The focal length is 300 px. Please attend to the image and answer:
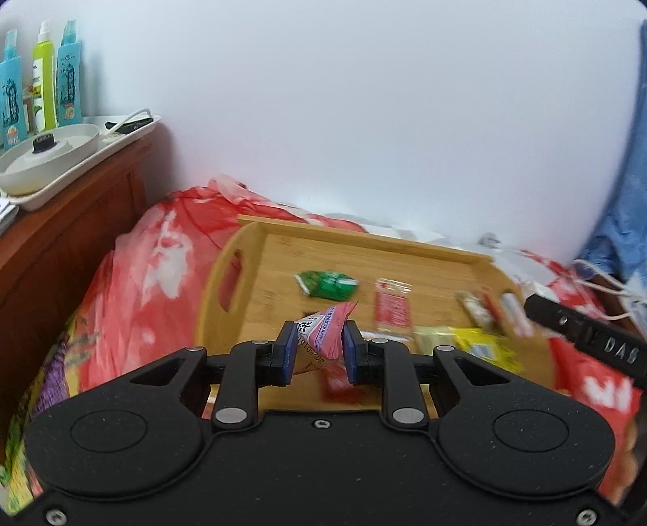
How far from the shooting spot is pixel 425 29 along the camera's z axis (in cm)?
34.5

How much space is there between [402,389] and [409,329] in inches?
9.08

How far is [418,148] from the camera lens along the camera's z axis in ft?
1.533

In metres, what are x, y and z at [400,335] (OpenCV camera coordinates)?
(0.076, 0.078, 0.279)

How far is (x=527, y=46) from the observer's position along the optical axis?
0.328 m

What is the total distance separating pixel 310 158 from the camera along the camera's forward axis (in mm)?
486

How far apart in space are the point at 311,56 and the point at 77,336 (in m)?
0.476

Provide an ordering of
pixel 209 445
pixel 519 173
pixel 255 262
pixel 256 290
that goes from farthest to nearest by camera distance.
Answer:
pixel 519 173 → pixel 255 262 → pixel 256 290 → pixel 209 445

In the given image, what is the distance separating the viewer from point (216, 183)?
0.459 m

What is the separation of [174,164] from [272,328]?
0.389 m

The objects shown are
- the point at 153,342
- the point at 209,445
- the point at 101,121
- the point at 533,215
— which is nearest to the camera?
the point at 209,445

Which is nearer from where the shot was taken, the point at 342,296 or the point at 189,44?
the point at 342,296

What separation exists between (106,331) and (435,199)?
535 millimetres

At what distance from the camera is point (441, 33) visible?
346 millimetres

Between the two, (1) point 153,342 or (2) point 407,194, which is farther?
(2) point 407,194

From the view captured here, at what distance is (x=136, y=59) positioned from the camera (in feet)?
1.200

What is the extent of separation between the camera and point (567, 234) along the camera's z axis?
0.544 meters

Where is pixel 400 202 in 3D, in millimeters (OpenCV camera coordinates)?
(141, -94, 527)

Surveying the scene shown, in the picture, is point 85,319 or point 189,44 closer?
point 85,319

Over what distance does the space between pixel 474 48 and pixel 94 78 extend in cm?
67.5

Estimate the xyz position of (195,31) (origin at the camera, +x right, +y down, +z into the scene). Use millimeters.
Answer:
(-199, -354, 350)

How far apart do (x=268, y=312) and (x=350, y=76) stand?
0.361 m

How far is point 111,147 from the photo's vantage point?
1.002ft
